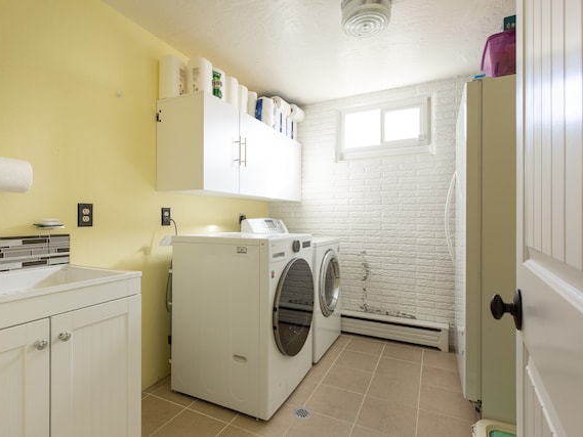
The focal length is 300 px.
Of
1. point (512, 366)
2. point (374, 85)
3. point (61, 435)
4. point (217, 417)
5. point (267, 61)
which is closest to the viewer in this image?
point (61, 435)

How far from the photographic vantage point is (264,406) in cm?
175

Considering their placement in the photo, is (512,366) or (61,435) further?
(512,366)

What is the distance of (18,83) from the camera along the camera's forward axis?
1447 millimetres

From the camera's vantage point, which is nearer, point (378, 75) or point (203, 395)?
point (203, 395)

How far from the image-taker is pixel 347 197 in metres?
3.23

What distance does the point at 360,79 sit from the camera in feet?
9.19

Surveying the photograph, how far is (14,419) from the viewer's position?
3.27 feet

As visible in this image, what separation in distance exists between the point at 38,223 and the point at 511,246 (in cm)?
240

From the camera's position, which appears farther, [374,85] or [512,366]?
[374,85]

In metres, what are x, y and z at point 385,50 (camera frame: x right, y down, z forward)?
(0.73, -1.30, 2.32)

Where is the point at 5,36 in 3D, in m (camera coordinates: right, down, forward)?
(-1.35, -0.86, 1.40)

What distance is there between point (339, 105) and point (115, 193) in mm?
2406

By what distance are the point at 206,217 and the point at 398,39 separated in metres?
2.03

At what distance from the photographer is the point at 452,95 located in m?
2.79

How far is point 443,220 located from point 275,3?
7.41 ft

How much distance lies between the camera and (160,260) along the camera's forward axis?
2.19 metres

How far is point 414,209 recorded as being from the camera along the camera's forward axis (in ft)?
9.62

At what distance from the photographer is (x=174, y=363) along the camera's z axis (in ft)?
6.73

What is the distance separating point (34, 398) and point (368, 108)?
3.28 meters

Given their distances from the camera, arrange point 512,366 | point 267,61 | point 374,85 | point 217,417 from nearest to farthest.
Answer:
point 512,366 < point 217,417 < point 267,61 < point 374,85

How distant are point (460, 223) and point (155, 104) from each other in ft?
7.30

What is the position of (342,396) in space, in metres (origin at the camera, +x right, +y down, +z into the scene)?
(0.35, 1.20, 2.02)
